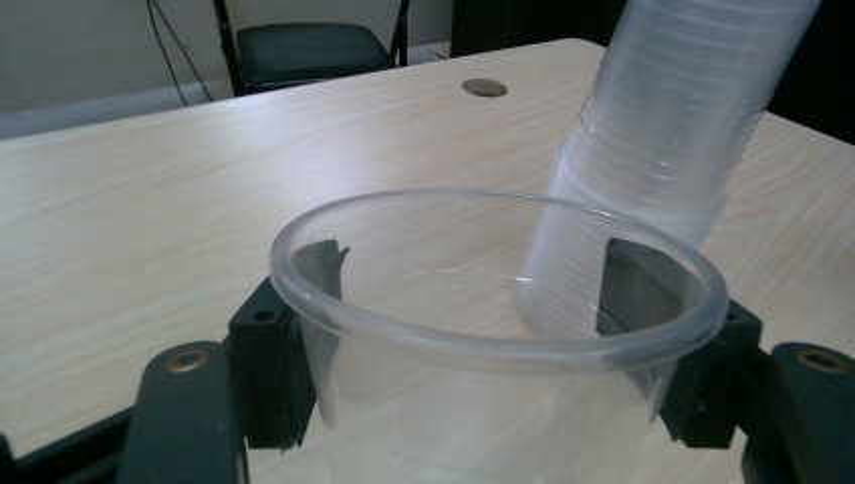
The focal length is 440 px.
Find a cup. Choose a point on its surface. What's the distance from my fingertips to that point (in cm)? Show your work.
Where the fingertips would meet: pixel (465, 271), depth ≈ 11.4 cm
Cup: pixel (472, 394), depth ≈ 6.0 cm
Ahead = object depth - fingertip depth = 6.0 - 11.4 = -5.4 cm
Right of the fingertips ≈ -0.3 cm
Down from the fingertips ≈ 1.3 cm
Total distance = sqrt(ahead^2 + right^2 + down^2) = sqrt((-5.4)^2 + (-0.3)^2 + 1.3^2) = 5.6 cm
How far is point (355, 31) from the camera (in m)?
1.261
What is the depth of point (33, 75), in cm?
107.8
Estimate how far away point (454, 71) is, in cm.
49.4
